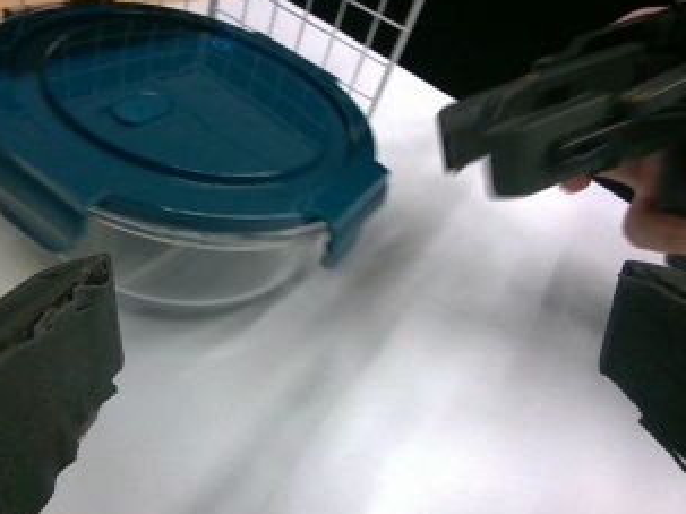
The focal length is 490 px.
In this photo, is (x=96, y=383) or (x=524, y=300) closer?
(x=96, y=383)

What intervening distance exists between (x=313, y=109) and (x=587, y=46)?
12.1 cm

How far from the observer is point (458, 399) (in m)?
0.23

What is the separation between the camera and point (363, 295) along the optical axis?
10.28 inches

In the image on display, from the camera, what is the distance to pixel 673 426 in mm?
78

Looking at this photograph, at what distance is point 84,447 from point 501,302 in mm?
231

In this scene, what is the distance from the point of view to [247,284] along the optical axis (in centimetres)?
21.6

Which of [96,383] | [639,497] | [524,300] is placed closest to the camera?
[96,383]

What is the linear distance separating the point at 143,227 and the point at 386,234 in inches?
7.00

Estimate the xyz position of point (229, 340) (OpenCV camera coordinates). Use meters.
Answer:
(-0.049, 0.036, 0.211)

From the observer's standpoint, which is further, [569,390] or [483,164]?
[483,164]

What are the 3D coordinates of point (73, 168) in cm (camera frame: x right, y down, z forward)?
(-8.7, -2.8, 15.3)

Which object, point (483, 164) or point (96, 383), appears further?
point (483, 164)

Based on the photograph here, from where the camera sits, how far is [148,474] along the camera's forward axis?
6.38 inches

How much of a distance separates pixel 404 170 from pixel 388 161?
1.4 centimetres

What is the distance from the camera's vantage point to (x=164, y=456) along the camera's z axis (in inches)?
6.61

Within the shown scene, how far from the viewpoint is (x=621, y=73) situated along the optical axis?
202mm

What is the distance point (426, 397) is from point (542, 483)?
0.06 m

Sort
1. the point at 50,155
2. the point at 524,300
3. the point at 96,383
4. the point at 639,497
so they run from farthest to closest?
1. the point at 524,300
2. the point at 639,497
3. the point at 50,155
4. the point at 96,383

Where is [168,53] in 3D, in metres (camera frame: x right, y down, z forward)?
(-0.082, -0.096, 0.227)

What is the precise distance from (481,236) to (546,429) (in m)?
0.14

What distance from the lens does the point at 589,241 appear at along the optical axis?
0.39 meters

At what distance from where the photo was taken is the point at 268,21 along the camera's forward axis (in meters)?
0.49
